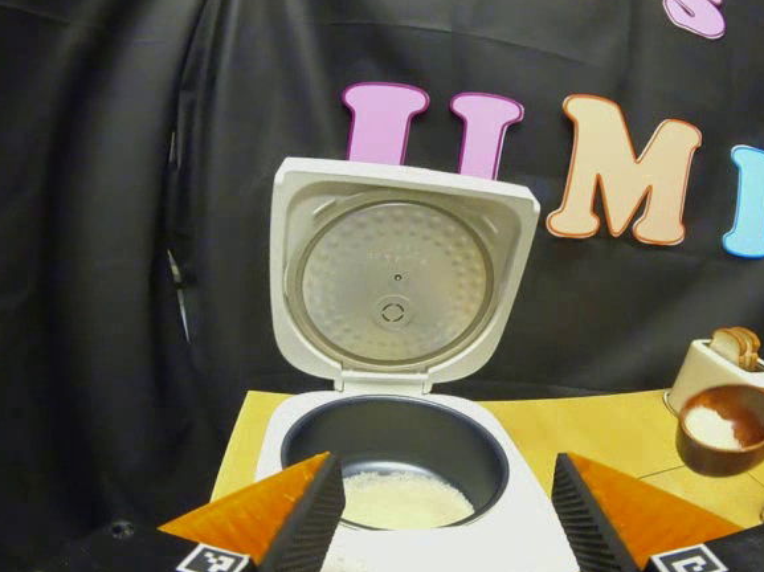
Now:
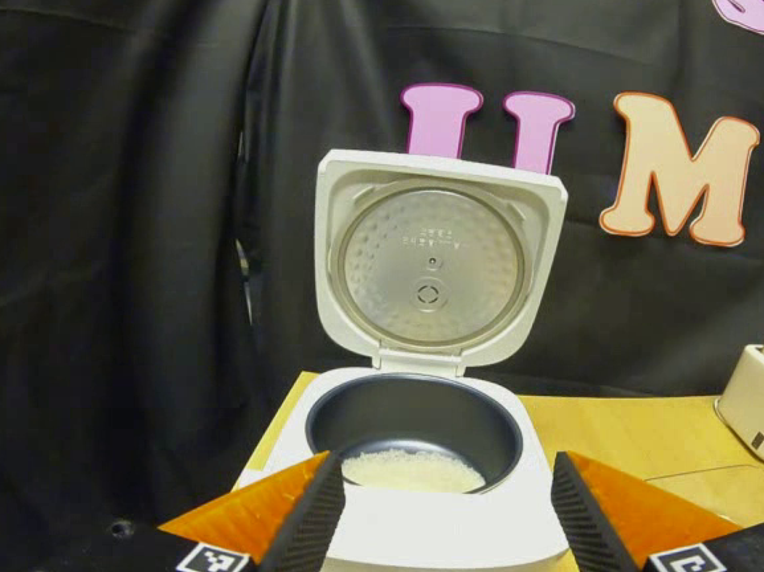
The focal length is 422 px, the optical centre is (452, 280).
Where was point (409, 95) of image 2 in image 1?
[352, 96]
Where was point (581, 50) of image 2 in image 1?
[531, 51]
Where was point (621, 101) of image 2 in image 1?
[570, 103]
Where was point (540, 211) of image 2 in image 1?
[512, 223]
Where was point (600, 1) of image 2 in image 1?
[554, 2]
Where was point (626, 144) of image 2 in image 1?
[573, 147]
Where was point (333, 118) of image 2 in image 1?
[271, 120]
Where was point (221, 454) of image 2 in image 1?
[172, 483]
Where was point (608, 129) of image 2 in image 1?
[555, 131]
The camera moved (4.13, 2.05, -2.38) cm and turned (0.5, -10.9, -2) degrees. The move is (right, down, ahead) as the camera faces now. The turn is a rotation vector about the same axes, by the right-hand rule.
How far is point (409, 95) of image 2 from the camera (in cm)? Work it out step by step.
In image 1: (352, 96)
Lens distortion: too large to triangulate
Depth ≈ 67.2 cm
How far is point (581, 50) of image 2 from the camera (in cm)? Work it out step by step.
In image 1: (531, 51)
Lens distortion: too large to triangulate
Depth ≈ 62.6 cm
